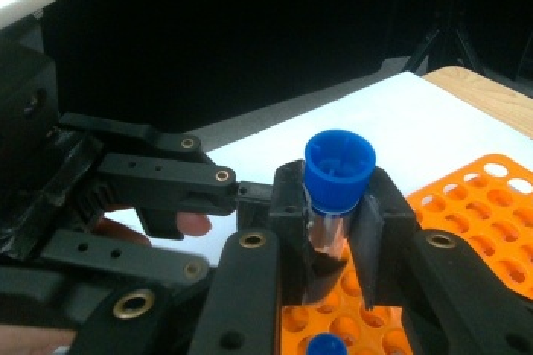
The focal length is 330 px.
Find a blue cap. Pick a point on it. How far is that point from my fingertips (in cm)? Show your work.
Where the fingertips would meet: at (321, 190), depth: about 11.2 cm
Blue cap: at (338, 153), depth: about 7.5 cm
Ahead = object depth - fingertip depth = 7.5 - 11.2 = -3.7 cm
Right of the fingertips: about 0.1 cm
Down from the fingertips: about -1.1 cm
Total distance = sqrt(ahead^2 + right^2 + down^2) = sqrt((-3.7)^2 + 0.1^2 + (-1.1)^2) = 3.9 cm
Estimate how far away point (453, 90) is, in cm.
47.9
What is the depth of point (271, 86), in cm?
122.6
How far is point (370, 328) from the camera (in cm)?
19.8
